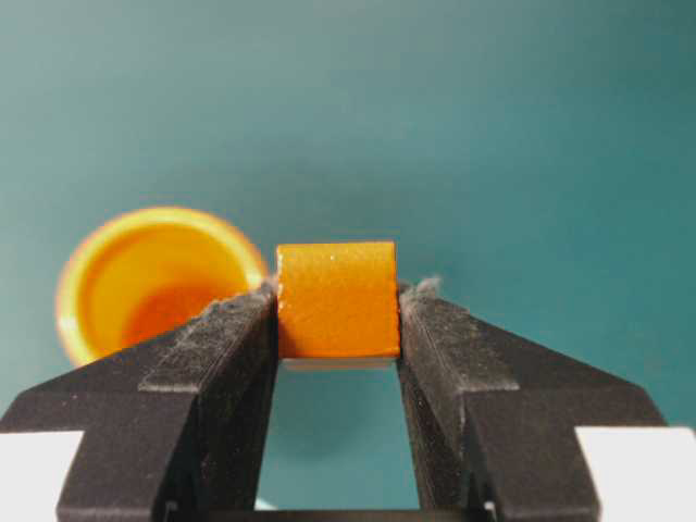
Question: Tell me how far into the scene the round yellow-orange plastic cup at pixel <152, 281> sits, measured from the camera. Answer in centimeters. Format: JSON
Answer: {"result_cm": 25.0}

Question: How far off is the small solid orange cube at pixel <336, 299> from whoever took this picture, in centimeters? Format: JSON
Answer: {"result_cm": 15.2}

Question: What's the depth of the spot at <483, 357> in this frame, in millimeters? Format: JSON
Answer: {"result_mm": 107}

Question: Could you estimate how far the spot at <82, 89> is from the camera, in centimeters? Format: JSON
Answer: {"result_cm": 29.6}

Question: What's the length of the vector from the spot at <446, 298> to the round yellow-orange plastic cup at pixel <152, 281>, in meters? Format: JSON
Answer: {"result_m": 0.114}

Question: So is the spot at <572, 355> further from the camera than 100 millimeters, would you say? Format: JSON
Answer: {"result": true}

